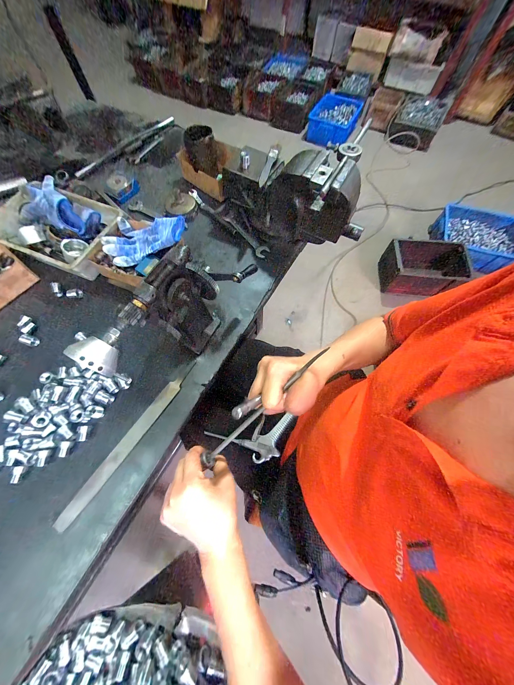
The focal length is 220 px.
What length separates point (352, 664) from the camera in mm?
459

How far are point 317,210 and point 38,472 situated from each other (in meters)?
0.69

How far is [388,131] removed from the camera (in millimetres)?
1746

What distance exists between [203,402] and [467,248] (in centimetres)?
159.7

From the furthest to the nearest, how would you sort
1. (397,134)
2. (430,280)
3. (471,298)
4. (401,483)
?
1. (397,134)
2. (430,280)
3. (471,298)
4. (401,483)

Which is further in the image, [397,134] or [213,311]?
[397,134]

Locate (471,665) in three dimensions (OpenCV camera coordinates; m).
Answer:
(0.124, 0.187, 0.130)

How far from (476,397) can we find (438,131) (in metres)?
2.83

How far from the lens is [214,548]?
0.24m

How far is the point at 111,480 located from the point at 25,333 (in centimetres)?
33.4

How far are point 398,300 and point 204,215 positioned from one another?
1.12 meters

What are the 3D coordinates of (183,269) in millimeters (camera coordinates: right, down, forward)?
(-108, -106, 328)

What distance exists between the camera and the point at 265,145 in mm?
808

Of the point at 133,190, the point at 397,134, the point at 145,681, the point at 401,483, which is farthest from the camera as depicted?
the point at 397,134

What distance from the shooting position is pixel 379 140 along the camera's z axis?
1.75 metres

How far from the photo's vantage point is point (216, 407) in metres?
0.49

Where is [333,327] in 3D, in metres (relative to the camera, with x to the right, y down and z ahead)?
(0.437, -0.087, 1.292)

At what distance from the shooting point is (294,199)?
467 mm

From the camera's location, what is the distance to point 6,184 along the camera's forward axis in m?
0.59

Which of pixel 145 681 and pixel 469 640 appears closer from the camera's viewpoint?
pixel 469 640

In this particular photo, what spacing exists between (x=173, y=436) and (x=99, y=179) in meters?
0.69

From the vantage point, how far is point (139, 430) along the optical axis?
38.1 cm

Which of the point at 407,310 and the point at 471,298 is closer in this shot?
the point at 471,298
